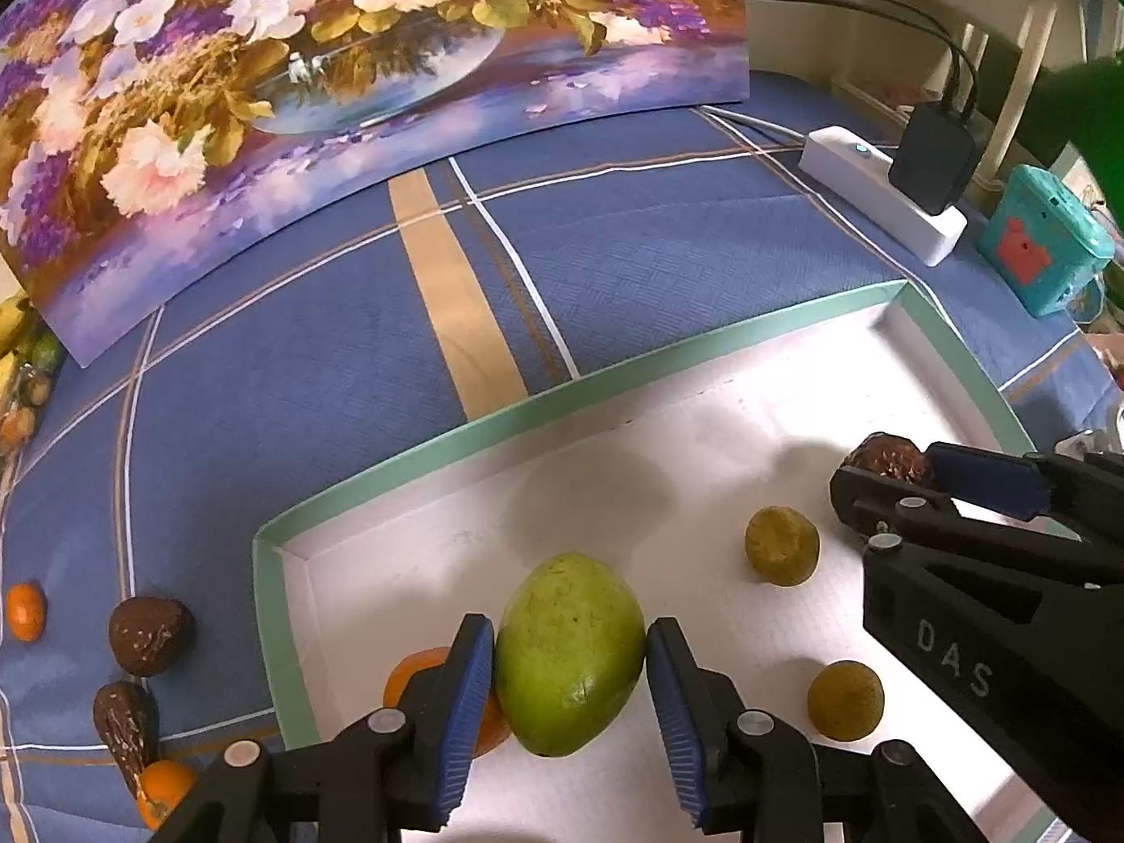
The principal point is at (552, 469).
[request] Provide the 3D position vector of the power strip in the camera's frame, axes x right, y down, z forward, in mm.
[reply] [173, -211, 218]
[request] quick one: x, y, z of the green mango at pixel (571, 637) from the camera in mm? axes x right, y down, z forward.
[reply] [2, 31, 104]
